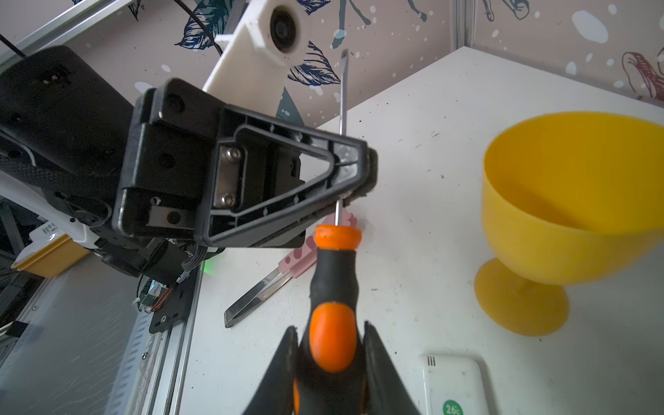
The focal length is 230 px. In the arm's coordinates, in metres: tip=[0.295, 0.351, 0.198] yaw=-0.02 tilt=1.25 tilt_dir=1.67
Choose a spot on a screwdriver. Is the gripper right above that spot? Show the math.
Screwdriver: pixel (330, 376)
Going straight down, the gripper lands at: (328, 337)
Gap right in the picture ≈ 0.005 m
Gap up in the picture ≈ -0.015 m
Picture right, in the arm's axes = (cos(yaw), sin(yaw)) = (cos(-0.02), sin(-0.02)) = (1.000, -0.020)
Picture up, in the arm's axes = (-sin(yaw), cos(yaw)) = (0.020, 1.000)
Move = gap right × picture right + gap up × picture up = 0.005 × (1.000, -0.020) + (-0.015) × (0.020, 1.000) = (0.005, -0.015) m
New position = tip + move = (0.295, 0.351) + (0.005, -0.015) = (0.300, 0.336) m
Distance to move = √(0.005² + (-0.015)²) = 0.016 m
Lined up (within 0.02 m)? 0.016 < 0.02, so yes
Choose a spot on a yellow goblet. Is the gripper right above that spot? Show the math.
Yellow goblet: pixel (572, 185)
Going straight down, the gripper lands at: (328, 337)
Gap right in the picture ≈ 0.156 m
Gap up in the picture ≈ 0.087 m
Picture right, in the arm's axes = (cos(yaw), sin(yaw)) = (cos(-0.02), sin(-0.02)) = (1.000, -0.020)
Picture up, in the arm's axes = (-sin(yaw), cos(yaw)) = (0.020, 1.000)
Move = gap right × picture right + gap up × picture up = 0.156 × (1.000, -0.020) + 0.087 × (0.020, 1.000) = (0.158, 0.084) m
New position = tip + move = (0.295, 0.351) + (0.158, 0.084) = (0.453, 0.435) m
Distance to move = √(0.158² + 0.084²) = 0.179 m
Lined up (within 0.02 m)? 0.179 ≥ 0.02, so no
